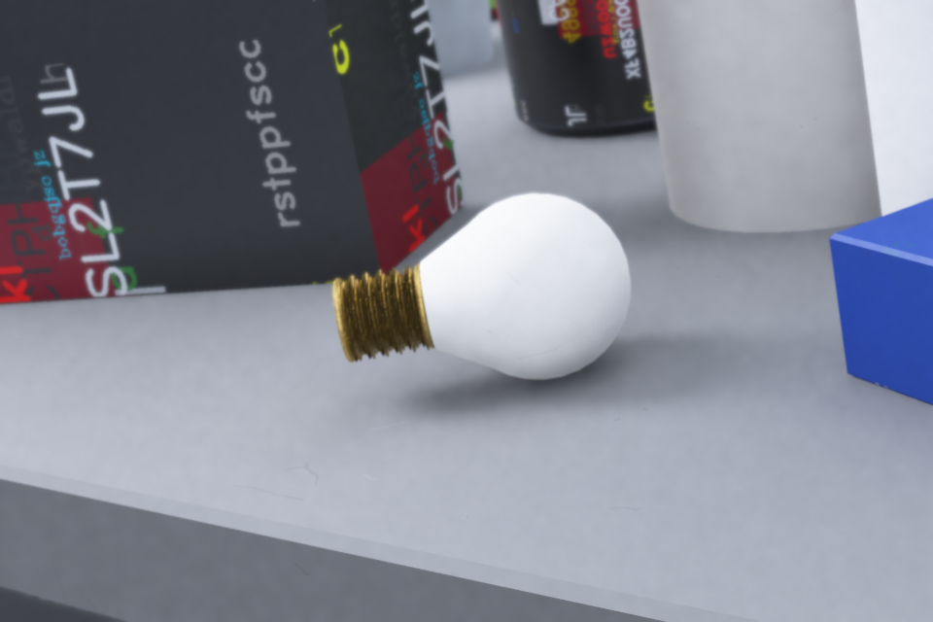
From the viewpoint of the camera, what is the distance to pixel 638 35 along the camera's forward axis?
52.0 cm

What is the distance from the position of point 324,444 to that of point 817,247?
0.397 ft

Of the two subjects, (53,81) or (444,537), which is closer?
(444,537)

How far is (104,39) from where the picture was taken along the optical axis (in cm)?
45.0

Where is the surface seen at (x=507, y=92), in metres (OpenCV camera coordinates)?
(0.013, -0.069, 0.614)

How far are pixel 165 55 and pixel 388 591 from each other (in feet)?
0.585

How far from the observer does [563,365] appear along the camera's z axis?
1.172 ft

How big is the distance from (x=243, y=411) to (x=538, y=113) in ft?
0.617

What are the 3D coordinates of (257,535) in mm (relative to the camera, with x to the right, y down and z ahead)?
(-36, 38, 331)

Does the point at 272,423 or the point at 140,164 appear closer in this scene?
the point at 272,423

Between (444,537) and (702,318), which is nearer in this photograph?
(444,537)

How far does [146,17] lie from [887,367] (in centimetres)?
20.1

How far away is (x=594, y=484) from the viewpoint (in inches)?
12.55

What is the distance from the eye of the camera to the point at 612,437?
1.101 feet

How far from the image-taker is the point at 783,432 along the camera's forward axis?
1.063ft

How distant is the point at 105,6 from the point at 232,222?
0.058 meters

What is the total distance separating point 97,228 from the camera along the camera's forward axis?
47.0 cm

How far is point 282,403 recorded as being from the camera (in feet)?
1.257

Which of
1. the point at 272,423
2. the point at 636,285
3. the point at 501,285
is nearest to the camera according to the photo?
the point at 501,285

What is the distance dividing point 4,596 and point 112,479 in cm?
199.3

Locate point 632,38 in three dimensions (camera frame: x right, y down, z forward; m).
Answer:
(0.045, -0.073, 0.520)

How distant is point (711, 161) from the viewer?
431mm

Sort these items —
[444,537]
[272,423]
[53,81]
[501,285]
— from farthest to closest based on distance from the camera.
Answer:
[53,81]
[272,423]
[501,285]
[444,537]
